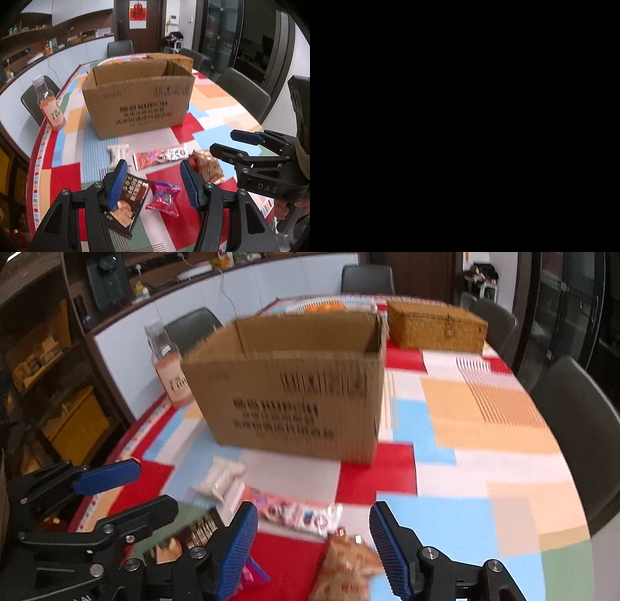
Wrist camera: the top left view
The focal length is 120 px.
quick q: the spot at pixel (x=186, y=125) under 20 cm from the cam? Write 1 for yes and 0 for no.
0
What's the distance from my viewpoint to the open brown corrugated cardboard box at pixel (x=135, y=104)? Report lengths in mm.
237 mm
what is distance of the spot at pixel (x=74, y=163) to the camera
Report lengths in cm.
24.0 cm
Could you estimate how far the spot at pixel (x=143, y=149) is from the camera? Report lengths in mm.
281 mm
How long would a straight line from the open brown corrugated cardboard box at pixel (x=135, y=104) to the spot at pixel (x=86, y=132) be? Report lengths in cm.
18.3 cm
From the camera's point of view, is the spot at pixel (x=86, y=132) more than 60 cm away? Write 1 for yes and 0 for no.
0
